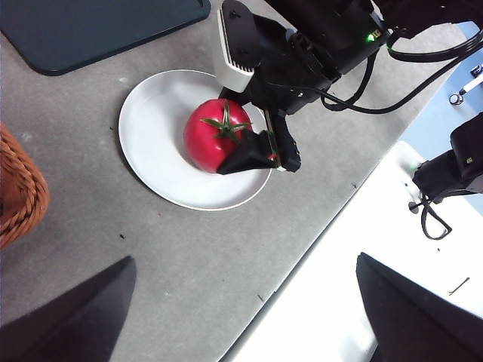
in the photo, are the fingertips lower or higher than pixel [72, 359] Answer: higher
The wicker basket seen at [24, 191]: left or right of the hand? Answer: left
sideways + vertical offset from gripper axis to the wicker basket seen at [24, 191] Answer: 6.9 inches to the left; 1.2 inches down
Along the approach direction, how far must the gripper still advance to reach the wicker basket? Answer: 5.6 inches
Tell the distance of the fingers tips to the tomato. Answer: 9.9 inches
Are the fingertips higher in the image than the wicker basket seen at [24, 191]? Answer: no
